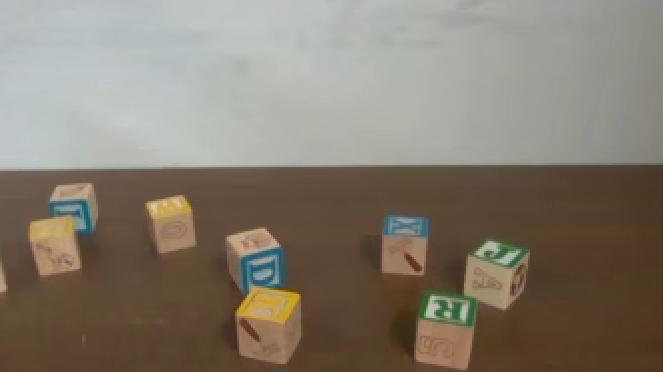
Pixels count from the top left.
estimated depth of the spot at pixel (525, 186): 23.9 inches
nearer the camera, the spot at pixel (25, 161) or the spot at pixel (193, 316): the spot at pixel (193, 316)
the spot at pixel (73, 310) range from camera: 16.8 inches
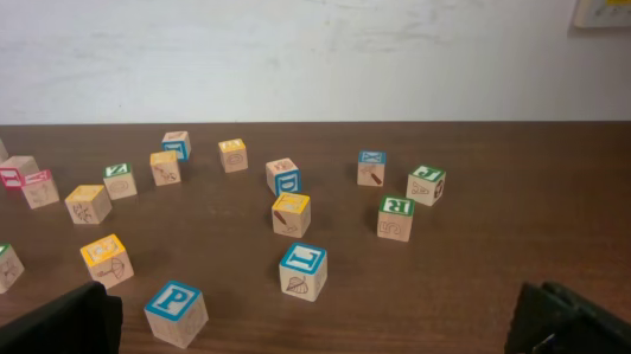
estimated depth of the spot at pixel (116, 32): 22.7 inches
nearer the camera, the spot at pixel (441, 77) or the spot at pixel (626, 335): the spot at pixel (626, 335)
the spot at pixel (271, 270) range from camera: 13.6 inches
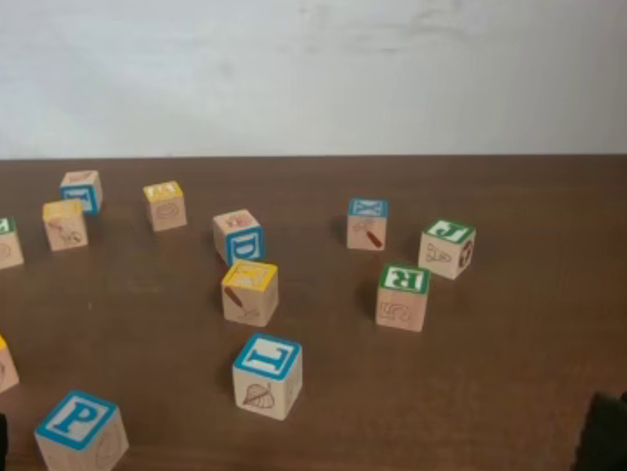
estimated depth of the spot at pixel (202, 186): 22.6 inches
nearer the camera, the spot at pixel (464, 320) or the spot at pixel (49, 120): the spot at pixel (464, 320)
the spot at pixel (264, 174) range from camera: 23.7 inches
